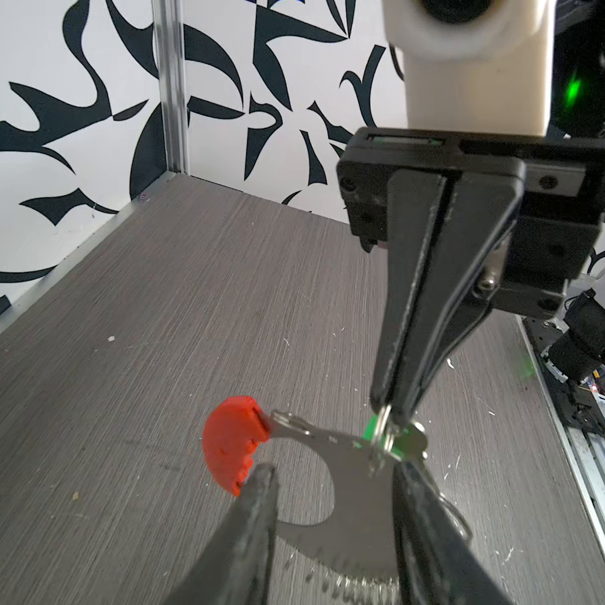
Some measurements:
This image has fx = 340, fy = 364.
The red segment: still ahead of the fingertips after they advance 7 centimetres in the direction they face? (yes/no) no
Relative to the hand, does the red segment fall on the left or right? left
